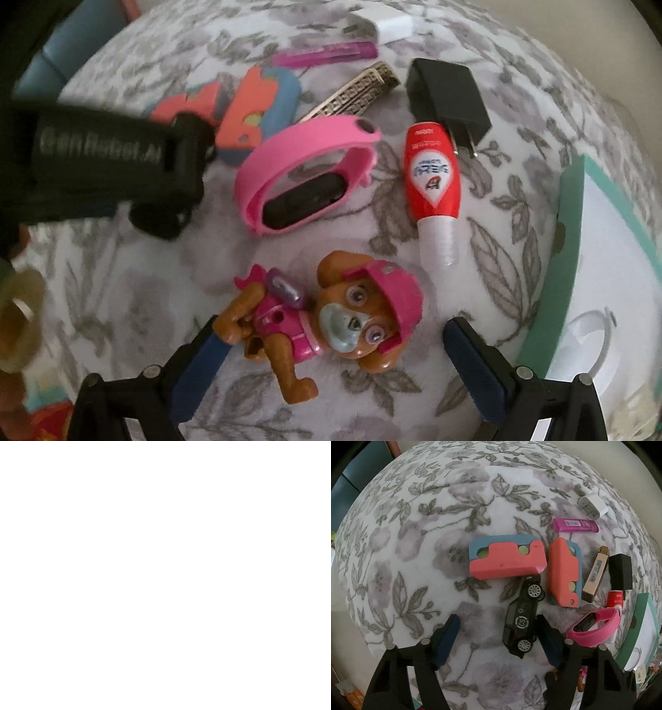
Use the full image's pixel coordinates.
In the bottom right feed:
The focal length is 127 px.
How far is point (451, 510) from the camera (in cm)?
13.6
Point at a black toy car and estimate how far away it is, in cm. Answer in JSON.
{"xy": [521, 617], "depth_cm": 9.9}
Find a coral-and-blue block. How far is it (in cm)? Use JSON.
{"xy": [507, 558], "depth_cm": 11.0}
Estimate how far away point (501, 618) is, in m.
0.123
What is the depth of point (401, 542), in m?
0.129
